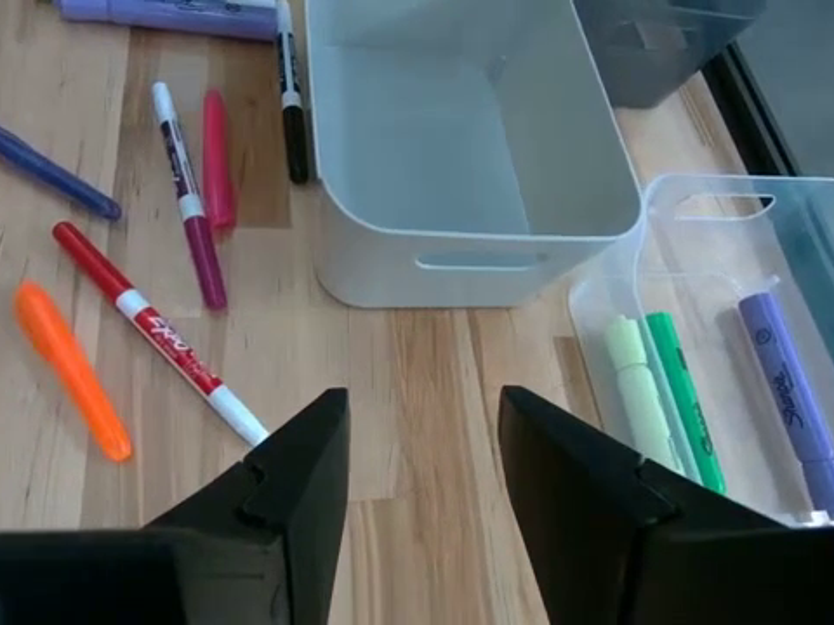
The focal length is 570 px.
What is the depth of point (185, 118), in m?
0.302
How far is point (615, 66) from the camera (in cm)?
34.7
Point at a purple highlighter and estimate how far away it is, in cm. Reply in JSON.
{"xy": [831, 492], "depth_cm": 27.5}
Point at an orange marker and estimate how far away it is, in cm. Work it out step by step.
Position in the image: (44, 323)
Edge pixels: (19, 287), (129, 454)
Size in pixels = sqrt((129 - 19)**2 + (454 - 287)**2) = 200 px
Real size ~ 8.6 cm
Depth = focal length * real size / size in pixels = 570 * 8.6 / 200 = 24.5 cm
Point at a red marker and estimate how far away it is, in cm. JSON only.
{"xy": [136, 309], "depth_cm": 24.4}
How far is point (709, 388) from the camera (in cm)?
30.5
